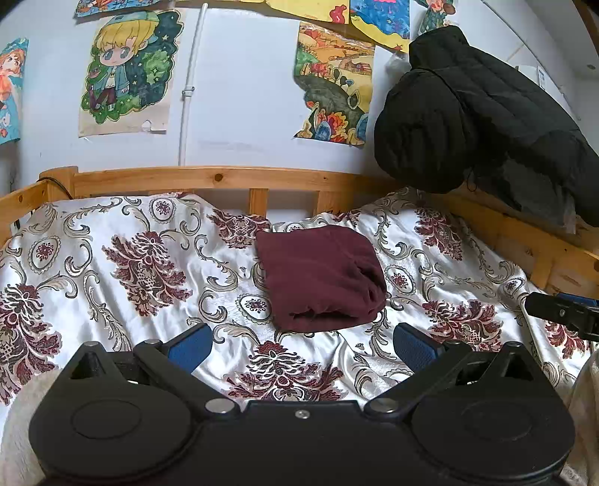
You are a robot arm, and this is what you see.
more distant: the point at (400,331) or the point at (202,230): point at (202,230)
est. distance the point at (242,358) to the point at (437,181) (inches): 21.8
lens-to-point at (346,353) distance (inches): 15.0
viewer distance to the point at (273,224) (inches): 27.9
